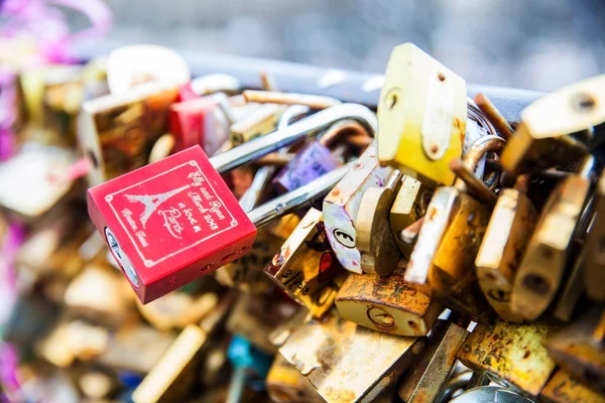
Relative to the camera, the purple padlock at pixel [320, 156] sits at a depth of 11.3 inches.
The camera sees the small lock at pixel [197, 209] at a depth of 9.6 inches.
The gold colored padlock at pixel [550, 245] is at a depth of 7.7 inches.
